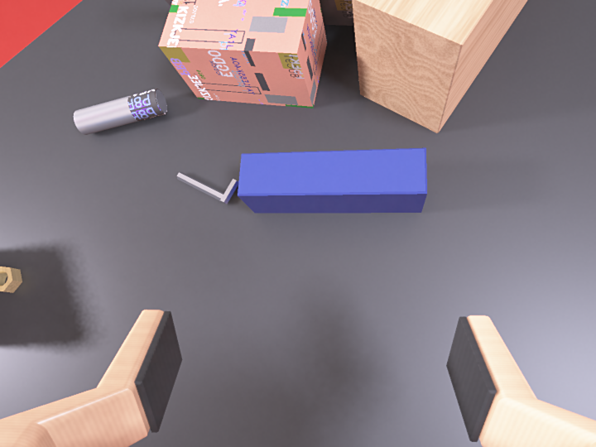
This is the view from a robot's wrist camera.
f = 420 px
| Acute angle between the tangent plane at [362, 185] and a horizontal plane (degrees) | 0 |
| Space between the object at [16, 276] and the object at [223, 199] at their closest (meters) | 0.101 |
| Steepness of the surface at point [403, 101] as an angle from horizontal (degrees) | 90 |
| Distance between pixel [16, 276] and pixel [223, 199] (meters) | 0.122 |
